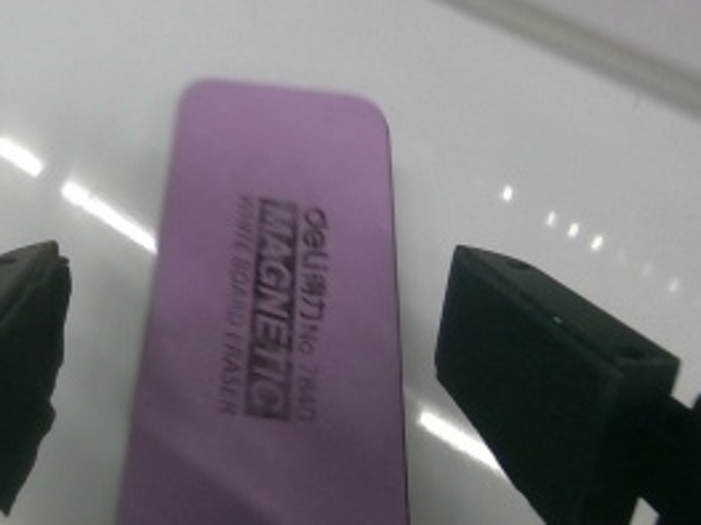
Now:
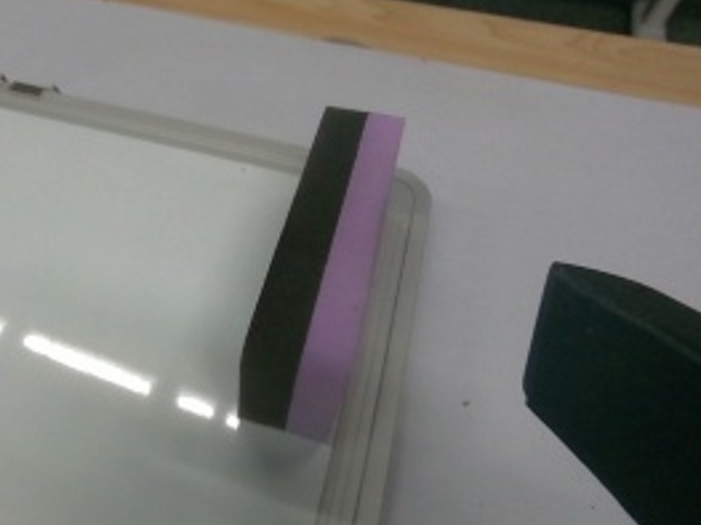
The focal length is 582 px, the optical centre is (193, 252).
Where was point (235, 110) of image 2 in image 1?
[595, 9]
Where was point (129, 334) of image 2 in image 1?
hidden
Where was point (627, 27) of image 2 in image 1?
out of view
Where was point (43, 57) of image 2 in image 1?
out of view
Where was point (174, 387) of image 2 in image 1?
hidden
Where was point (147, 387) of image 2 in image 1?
hidden
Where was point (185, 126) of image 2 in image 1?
[547, 19]
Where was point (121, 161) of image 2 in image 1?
[462, 52]
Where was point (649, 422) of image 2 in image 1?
on the gripper
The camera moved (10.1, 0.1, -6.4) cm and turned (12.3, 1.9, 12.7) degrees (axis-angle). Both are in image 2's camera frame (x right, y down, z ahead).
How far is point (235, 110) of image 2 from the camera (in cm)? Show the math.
Match in image 1: (595, 9)
Lens distortion: small
Without the rotation = (595, 9) rotated by (-12.3, -1.9, -12.7) degrees = (495, 77)
Shift in x = 495 - 235 = 260 px
Pixels from centre = 495 - 193 = 302 px
Depth = (focal length × move right - pixels from centre × move ahead) / shift = (582 × 10.1 - 302 × (-6.4)) / 260 = (5878.2 - (-1932.8)) / 260 = 7811 / 260 = 30.0 cm
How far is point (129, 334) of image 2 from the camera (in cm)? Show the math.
Match in image 1: hidden, so can't triangulate
Depth by eye ≈ 20.9 cm
